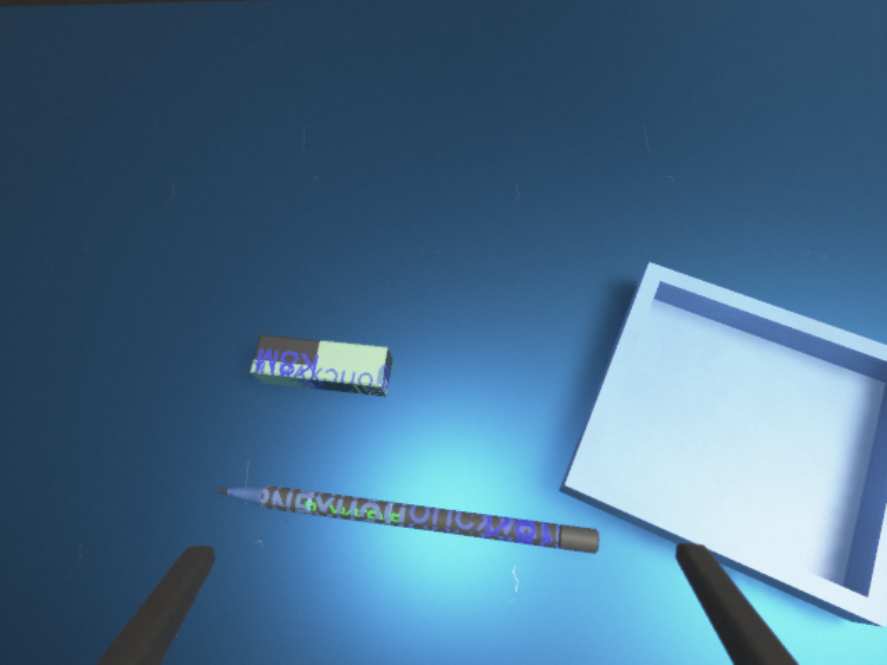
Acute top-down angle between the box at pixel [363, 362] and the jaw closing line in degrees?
8
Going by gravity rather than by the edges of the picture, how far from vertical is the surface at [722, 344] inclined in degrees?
90
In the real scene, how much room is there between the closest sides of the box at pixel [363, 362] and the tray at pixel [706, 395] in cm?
7.8
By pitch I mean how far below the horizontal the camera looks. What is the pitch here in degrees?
68
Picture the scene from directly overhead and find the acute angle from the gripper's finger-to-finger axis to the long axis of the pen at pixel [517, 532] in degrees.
8
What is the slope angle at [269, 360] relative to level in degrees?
0
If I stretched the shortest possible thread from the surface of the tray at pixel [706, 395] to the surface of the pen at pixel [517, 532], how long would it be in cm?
0.8
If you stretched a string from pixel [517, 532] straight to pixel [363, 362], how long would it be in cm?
8.7
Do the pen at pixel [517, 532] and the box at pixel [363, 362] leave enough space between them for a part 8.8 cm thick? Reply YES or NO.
NO
